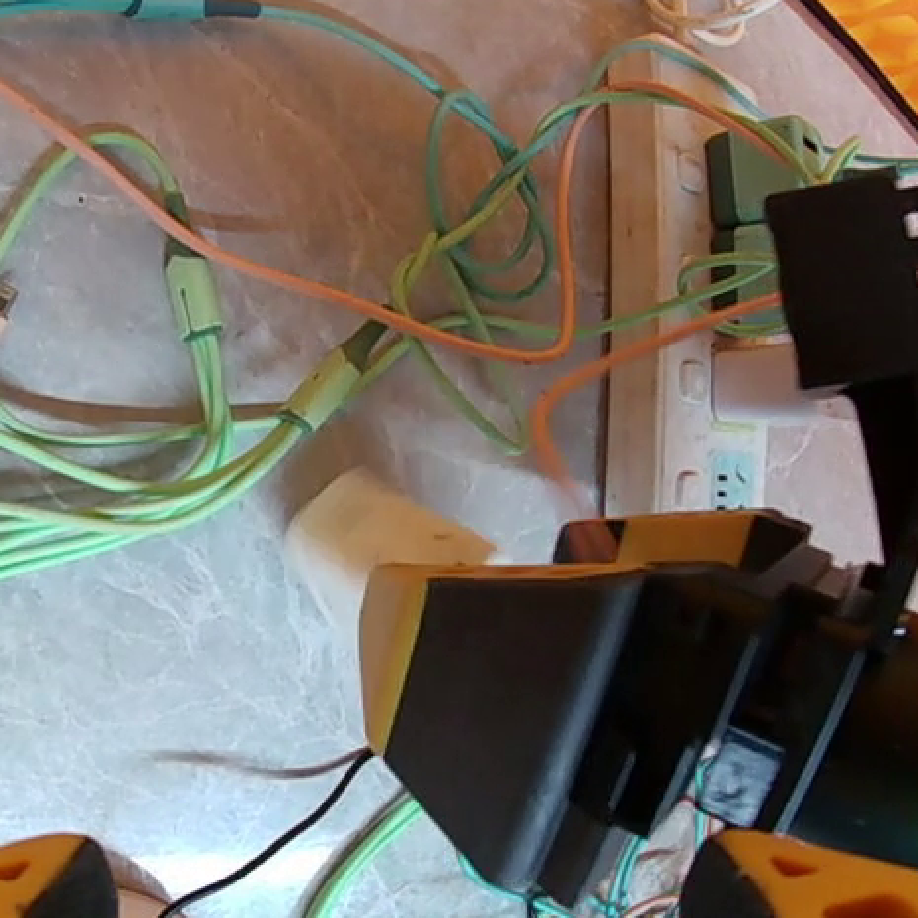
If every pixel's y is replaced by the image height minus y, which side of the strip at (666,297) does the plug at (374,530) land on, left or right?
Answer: Left
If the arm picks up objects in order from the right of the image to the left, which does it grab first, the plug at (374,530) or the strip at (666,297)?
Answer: The strip
